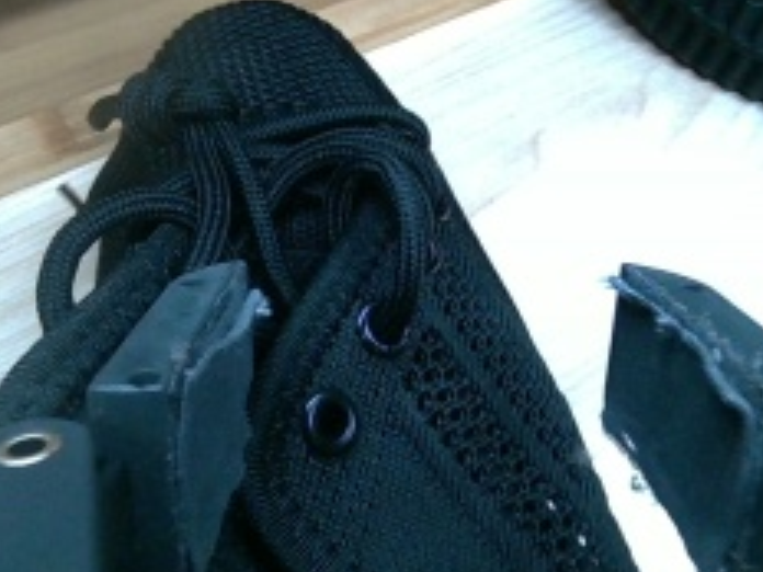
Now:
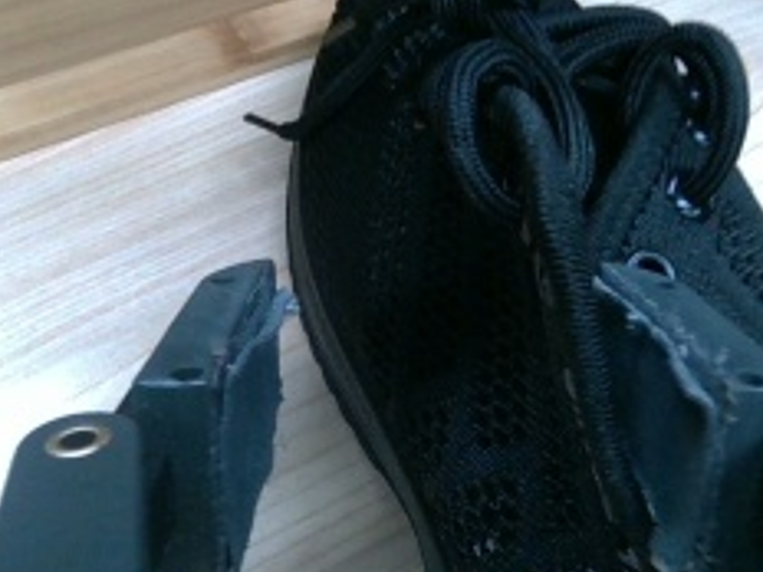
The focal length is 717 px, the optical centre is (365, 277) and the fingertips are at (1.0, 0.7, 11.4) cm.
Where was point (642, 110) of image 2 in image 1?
[344, 232]
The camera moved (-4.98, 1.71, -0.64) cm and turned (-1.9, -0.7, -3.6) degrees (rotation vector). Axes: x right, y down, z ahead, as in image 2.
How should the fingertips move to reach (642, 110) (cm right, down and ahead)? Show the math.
In image 1: (344, 232)
Lens distortion: small
With the camera's turn undone = (344, 232) rotated by (1.9, 0.7, 3.6) degrees = (356, 207)
Disparity in x = 356 − 642 = -286 px
Pixels from centre = 356 − 365 = -9 px
Depth = (focal length × move right − pixels from centre × move ahead) ÷ disparity = (717 × (-4.98) − (-9) × (-0.64)) ÷ (-286) = (-3570.66 − 5.76) ÷ (-286) = -3576.42 ÷ (-286) = 12.5 cm
Right of the camera = (x − centre x) × depth ÷ focal length = (642 − 365) × 12.5 ÷ 717 = 4.8 cm
Down from the camera = (y − centre y) × depth ÷ focal length = (110 − 277) × 12.5 ÷ 717 = -2.9 cm
Offset = (right, down, depth) − fingertips = (4.8, -2.9, 12.5) − (1.0, 0.7, 11.4) = (3.8, -3.6, 1.1) cm
Would the fingertips close on that exact spot? no
